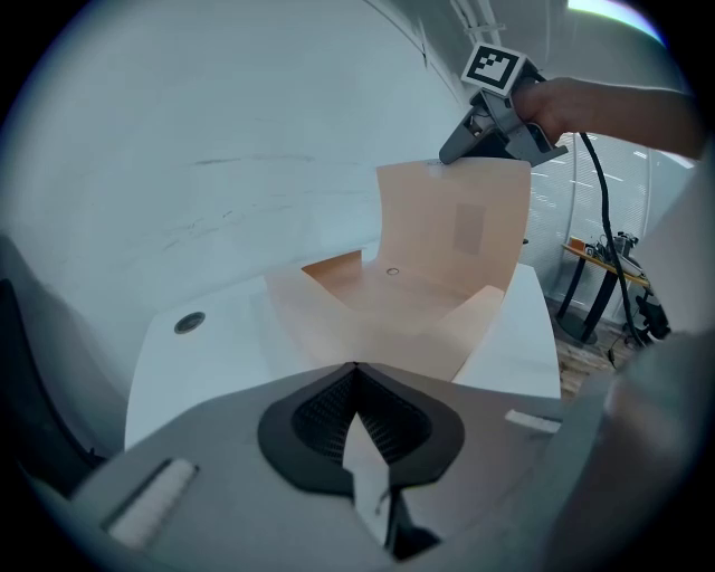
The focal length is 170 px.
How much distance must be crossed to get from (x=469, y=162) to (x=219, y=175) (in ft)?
1.664

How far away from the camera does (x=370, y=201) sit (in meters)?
0.674

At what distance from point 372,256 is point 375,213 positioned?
0.908 feet

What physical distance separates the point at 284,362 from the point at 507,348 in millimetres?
327

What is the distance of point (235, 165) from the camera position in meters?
0.307

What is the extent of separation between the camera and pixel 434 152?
975 mm

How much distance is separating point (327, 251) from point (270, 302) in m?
0.321

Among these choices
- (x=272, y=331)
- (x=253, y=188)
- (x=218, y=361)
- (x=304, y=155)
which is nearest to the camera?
(x=218, y=361)

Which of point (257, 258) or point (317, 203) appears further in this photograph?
point (317, 203)

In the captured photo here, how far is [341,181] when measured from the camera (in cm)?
54.3

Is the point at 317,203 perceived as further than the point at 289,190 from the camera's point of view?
Yes

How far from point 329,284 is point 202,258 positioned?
1.039ft

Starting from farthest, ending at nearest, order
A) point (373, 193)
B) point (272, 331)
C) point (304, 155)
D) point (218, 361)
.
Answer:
point (373, 193) > point (304, 155) > point (272, 331) > point (218, 361)

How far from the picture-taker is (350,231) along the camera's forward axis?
0.639 metres

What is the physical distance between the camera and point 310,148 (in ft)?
1.392

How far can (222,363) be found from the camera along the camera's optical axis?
0.179 meters

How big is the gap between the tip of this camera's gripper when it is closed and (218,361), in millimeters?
219

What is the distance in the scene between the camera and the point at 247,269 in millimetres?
408

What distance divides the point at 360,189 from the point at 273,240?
15.51 inches

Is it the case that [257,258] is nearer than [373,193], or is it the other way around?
[257,258]

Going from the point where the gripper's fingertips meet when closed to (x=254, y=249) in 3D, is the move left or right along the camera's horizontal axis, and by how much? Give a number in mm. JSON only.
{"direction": "left", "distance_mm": 285}

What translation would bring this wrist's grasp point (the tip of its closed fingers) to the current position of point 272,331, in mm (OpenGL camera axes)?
(-142, -23, -133)

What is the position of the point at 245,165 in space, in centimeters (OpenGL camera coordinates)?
(-27.9, 29.2, -32.4)

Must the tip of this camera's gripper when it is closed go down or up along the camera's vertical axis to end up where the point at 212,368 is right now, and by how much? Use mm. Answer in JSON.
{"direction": "down", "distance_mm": 61}

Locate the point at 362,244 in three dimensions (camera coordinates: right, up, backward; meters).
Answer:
(0.022, 0.166, -0.706)

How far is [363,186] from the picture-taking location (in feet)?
2.038

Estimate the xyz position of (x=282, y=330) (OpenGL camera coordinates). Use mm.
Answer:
(-118, -74, -247)
